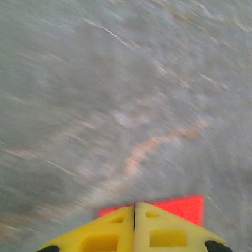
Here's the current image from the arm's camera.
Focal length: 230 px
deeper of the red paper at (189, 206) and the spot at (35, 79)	The red paper at (189, 206).
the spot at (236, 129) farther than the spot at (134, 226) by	0.15 m.
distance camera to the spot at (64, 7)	0.12 m.
